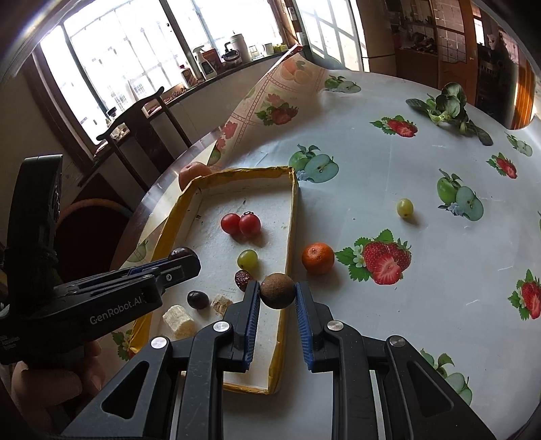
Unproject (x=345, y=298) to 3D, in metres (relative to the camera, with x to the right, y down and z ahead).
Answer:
(0.075, 0.071, 0.209)

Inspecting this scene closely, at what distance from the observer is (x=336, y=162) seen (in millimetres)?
321

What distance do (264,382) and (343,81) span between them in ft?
1.971

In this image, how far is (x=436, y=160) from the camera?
25.6 cm

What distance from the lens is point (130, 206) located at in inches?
41.89

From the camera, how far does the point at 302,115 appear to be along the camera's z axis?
0.394 metres

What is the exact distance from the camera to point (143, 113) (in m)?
0.820

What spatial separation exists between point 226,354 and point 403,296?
7.84 inches

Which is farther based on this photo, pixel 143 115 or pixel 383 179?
pixel 143 115

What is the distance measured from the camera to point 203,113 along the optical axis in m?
1.116

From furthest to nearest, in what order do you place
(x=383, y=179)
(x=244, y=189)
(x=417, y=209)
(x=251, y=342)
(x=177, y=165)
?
1. (x=177, y=165)
2. (x=244, y=189)
3. (x=383, y=179)
4. (x=417, y=209)
5. (x=251, y=342)

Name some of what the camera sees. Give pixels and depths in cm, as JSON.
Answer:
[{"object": "brown round fruit", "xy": [277, 290], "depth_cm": 11.2}]

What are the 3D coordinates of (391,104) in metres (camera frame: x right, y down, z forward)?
(0.248, -0.278, 0.335)

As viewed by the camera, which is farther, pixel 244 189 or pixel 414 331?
pixel 244 189

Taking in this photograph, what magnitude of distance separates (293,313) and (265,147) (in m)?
0.319

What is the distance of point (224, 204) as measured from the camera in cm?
34.4

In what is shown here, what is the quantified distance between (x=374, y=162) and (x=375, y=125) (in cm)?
9.7

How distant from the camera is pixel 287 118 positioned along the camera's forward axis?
1.330 feet
